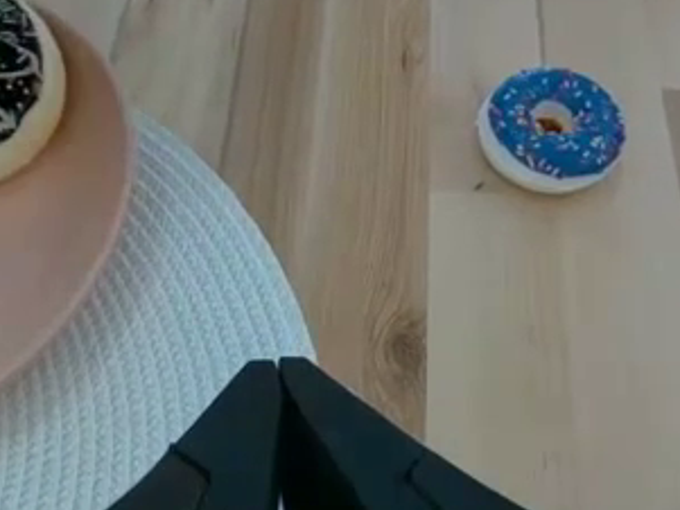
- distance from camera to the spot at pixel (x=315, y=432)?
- The spot at pixel (x=315, y=432) sits about 8.1 centimeters away.
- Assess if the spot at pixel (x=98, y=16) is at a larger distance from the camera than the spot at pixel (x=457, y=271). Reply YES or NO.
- YES.
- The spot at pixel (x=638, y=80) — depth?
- Somewhere near 30.6 centimeters.
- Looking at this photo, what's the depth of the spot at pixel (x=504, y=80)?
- Estimated at 30.2 centimeters.
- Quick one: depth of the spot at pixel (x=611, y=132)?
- It's roughly 27.1 centimeters from the lens.
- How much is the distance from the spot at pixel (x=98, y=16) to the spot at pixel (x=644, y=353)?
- I get 24.8 centimeters.
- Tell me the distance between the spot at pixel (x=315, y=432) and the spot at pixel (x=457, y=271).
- I get 18.1 centimeters.
